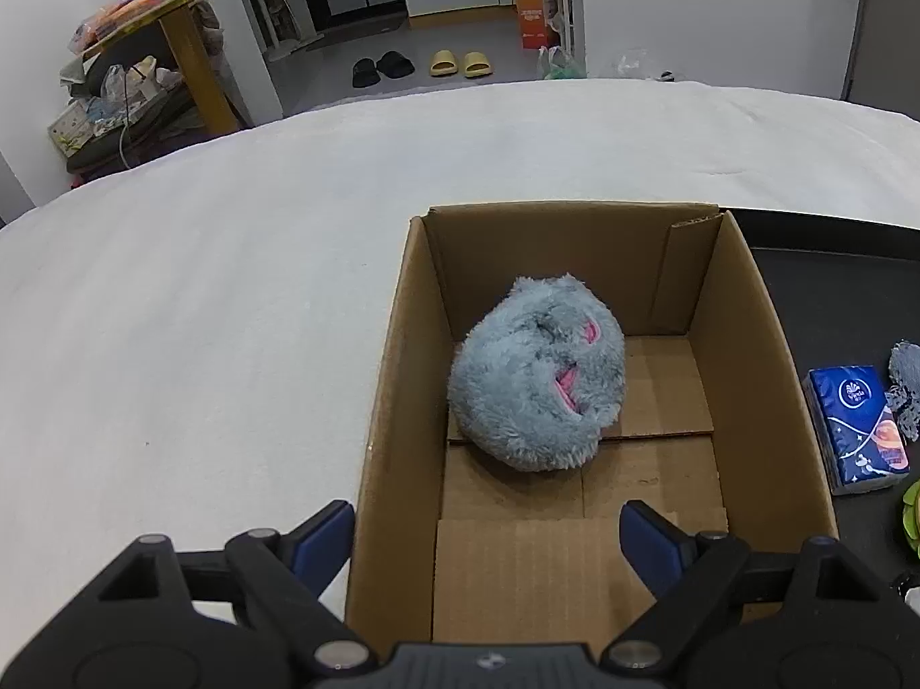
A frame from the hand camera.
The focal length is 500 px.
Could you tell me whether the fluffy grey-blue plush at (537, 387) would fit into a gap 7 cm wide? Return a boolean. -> false
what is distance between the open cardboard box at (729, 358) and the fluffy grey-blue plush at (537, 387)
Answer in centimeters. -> approx. 9.8 cm
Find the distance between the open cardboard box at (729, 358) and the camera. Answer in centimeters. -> approx. 22.2 cm
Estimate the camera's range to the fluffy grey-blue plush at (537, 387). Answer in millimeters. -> approx. 206 mm
